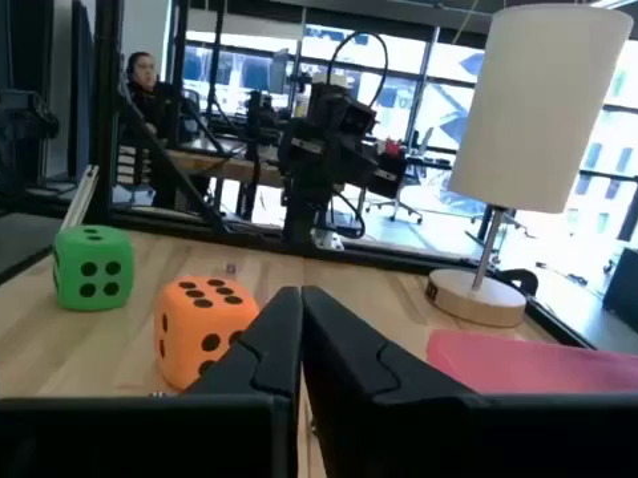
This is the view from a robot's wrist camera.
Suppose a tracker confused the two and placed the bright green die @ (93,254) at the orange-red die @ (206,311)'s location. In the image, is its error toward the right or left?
right

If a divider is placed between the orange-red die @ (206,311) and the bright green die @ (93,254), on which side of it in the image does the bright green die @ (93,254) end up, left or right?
left

